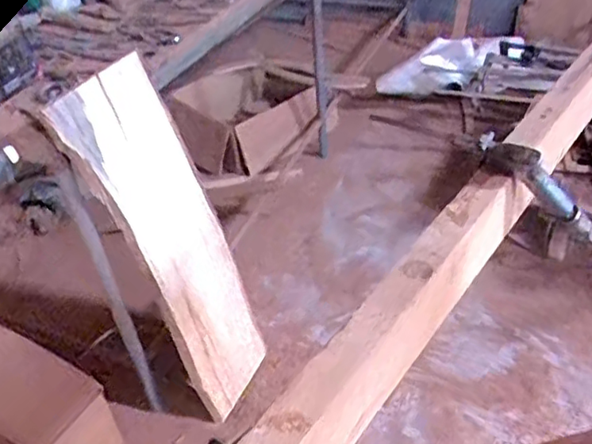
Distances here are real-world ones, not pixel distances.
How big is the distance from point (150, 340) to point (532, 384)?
0.895 metres

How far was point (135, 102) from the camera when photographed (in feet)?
3.717

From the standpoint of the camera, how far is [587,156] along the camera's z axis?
5.289 feet

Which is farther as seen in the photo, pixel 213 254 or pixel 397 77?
pixel 397 77

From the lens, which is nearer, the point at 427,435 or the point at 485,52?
the point at 427,435

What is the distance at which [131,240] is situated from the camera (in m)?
1.167

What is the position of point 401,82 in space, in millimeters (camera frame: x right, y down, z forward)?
(380, -502, 2207)

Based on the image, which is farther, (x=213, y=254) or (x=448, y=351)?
(x=448, y=351)

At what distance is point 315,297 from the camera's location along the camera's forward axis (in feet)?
5.674

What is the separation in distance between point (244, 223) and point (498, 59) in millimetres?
1049

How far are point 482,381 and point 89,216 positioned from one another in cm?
98.1

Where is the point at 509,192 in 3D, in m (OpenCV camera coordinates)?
(0.195, -0.027, 0.562)

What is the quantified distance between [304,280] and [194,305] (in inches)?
19.23

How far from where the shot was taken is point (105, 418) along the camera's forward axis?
1345 mm

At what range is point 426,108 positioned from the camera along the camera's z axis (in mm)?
2239

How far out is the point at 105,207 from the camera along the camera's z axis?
1116 mm

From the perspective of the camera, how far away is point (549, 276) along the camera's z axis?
169.6 cm

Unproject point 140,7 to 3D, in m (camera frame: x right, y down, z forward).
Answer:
(-0.350, -0.485, 1.390)

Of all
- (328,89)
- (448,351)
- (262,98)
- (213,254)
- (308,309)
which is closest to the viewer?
(213,254)

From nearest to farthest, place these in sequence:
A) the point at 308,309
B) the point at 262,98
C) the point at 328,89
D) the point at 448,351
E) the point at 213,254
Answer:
1. the point at 213,254
2. the point at 448,351
3. the point at 308,309
4. the point at 328,89
5. the point at 262,98

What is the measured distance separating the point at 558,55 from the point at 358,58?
2.283ft

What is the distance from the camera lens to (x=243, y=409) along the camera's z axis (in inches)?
55.95

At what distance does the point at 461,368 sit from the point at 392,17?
169.3 centimetres
